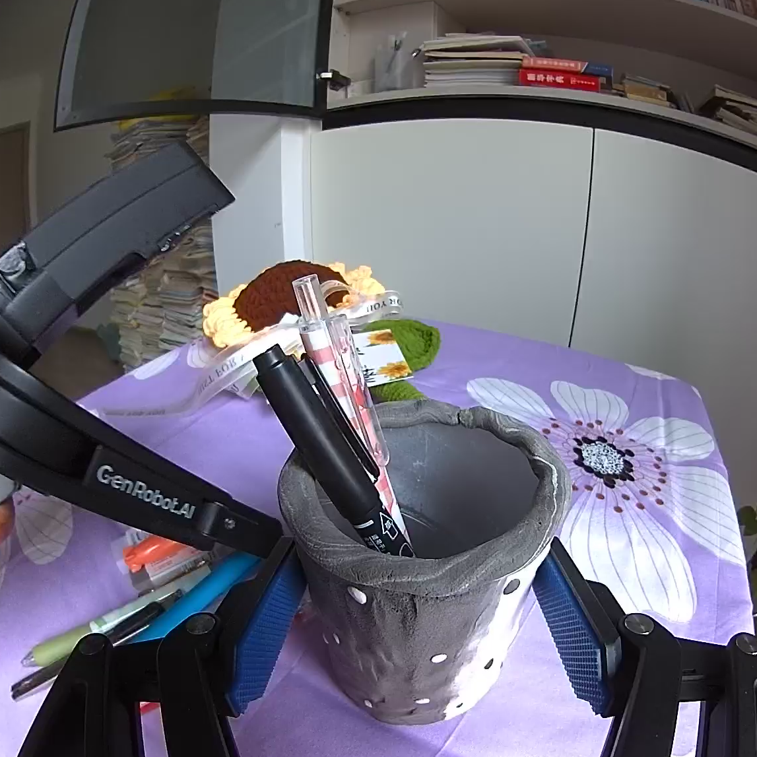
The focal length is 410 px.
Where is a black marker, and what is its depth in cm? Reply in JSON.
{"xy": [315, 433], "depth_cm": 8.9}
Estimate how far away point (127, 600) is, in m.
0.15
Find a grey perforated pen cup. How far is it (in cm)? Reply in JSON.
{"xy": [418, 635], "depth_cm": 8.1}
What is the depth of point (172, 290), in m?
1.03
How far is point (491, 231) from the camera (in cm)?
59.3
